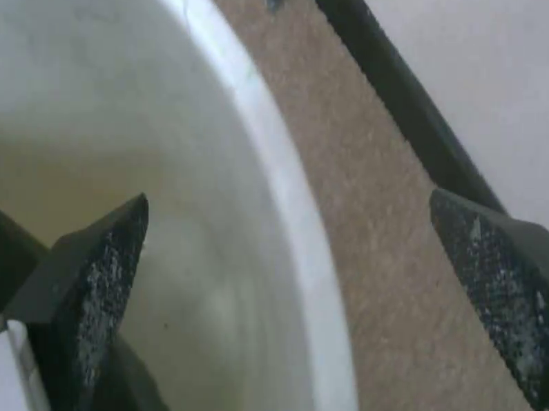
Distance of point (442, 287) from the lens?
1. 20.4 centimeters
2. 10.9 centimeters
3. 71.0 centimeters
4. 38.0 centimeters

4. 38.0 centimeters

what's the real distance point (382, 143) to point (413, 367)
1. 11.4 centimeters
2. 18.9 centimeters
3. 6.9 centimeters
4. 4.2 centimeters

2. 18.9 centimeters

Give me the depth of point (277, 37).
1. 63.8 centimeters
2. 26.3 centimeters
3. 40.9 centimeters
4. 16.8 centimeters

3. 40.9 centimeters

